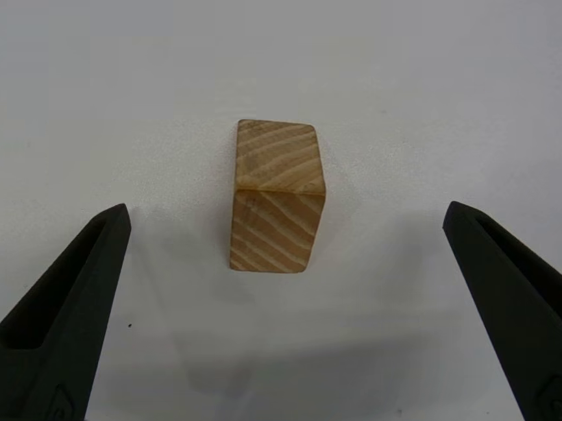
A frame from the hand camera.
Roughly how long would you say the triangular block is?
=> 47 mm.
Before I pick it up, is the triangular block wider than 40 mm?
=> No.
